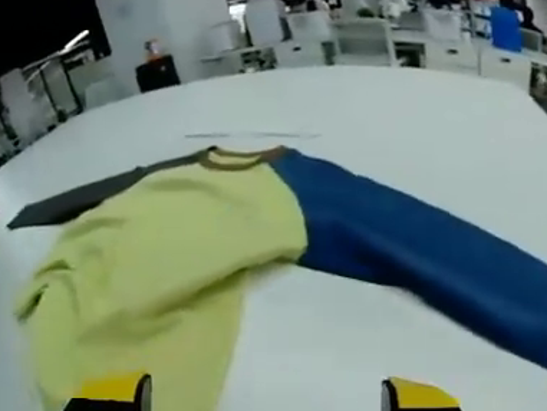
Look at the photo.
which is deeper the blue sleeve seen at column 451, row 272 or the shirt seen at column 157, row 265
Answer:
The shirt is the more distant one.
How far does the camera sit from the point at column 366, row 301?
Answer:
That's 19.9 centimeters.
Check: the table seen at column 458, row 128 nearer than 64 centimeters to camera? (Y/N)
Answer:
Y
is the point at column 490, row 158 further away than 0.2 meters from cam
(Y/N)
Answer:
Y
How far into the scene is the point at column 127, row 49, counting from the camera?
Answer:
Around 273.8 centimeters.
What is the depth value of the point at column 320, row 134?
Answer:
Roughly 45.6 centimeters.
